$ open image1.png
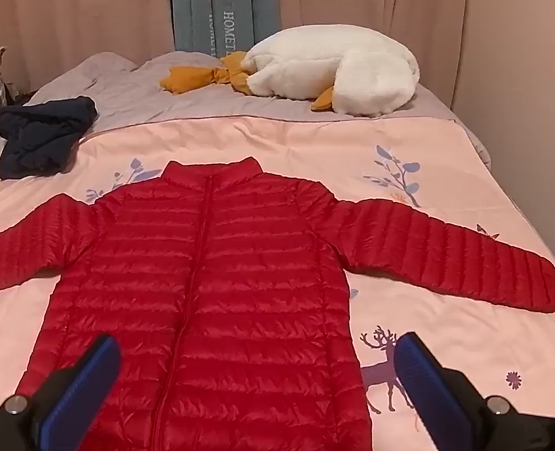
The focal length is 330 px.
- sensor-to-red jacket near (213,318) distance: 37.3 centimeters
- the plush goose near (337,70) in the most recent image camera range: 75.4 centimeters
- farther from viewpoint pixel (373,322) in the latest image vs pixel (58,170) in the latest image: pixel (58,170) in the latest image
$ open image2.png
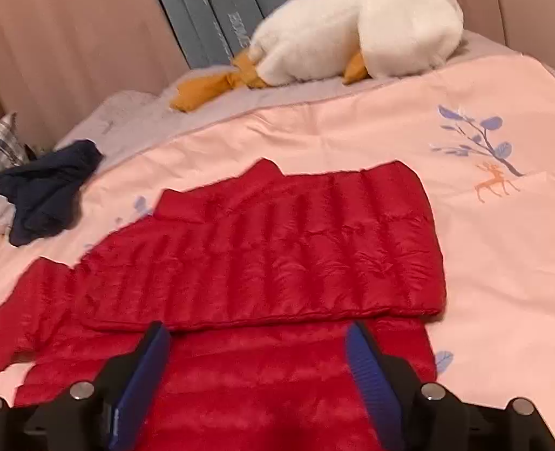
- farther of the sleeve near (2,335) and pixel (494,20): pixel (494,20)
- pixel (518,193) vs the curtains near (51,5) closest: pixel (518,193)
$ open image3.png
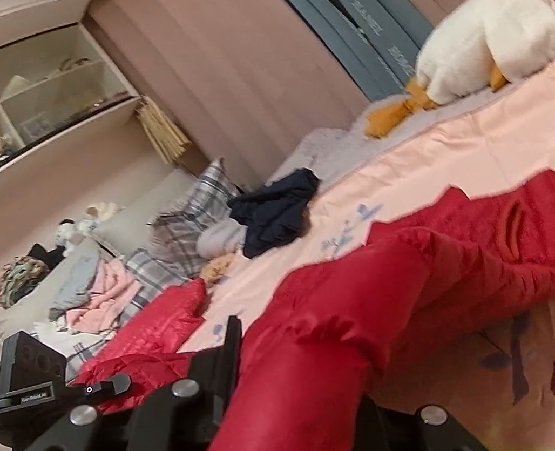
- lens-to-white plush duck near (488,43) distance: 56.0 centimeters
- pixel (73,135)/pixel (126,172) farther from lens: pixel (126,172)
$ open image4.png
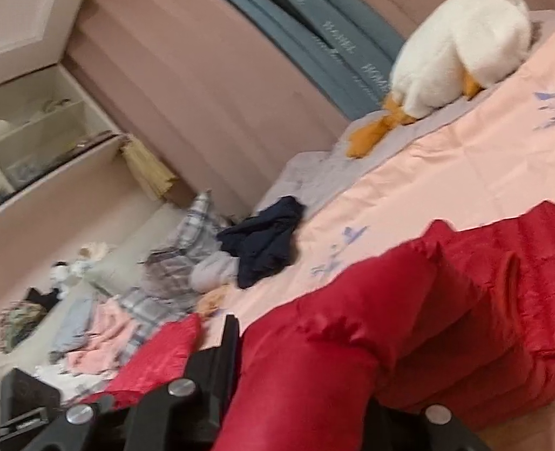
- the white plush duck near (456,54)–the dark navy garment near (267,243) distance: 73.9 centimeters
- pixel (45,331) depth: 113.0 centimeters
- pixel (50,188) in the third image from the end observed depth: 62.3 centimeters
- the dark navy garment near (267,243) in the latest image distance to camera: 98.0 centimeters
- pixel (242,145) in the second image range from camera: 57.2 centimeters
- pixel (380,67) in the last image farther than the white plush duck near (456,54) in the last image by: 66.1 centimeters
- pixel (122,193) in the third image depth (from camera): 181.8 centimeters
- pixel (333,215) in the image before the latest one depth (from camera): 90.8 centimeters
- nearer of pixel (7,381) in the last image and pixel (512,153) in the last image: pixel (7,381) in the last image
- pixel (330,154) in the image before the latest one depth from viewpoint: 134.6 centimeters
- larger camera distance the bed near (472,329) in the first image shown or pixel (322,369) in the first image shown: the bed near (472,329) in the first image shown
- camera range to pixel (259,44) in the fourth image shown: 140.3 centimeters
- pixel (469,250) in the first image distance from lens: 46.5 centimeters
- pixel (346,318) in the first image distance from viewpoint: 38.6 centimeters
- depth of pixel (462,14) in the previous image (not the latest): 62.1 centimeters
